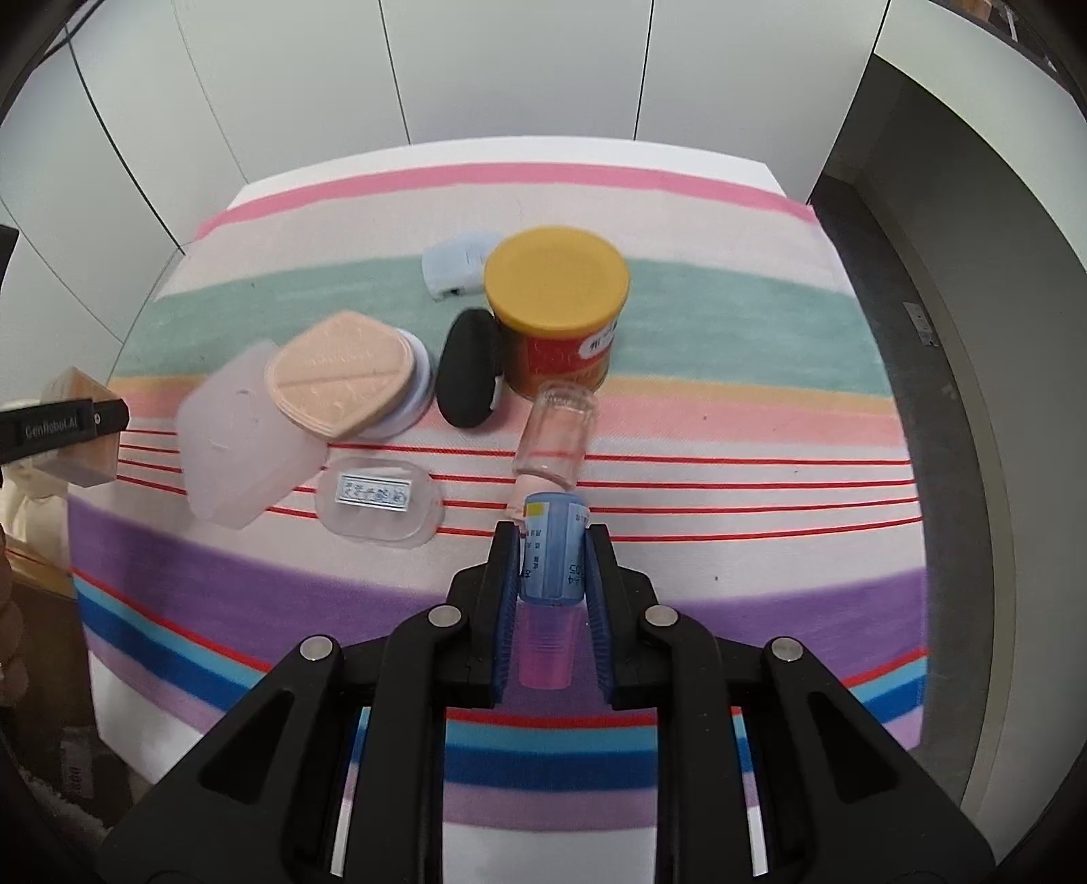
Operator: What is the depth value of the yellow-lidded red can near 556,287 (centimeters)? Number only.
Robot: 15.3
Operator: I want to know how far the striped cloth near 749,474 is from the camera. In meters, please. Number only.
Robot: 0.179
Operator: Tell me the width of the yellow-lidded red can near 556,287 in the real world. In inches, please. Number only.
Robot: 1.9
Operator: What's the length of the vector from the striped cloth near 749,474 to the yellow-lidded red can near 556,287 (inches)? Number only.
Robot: 4.7
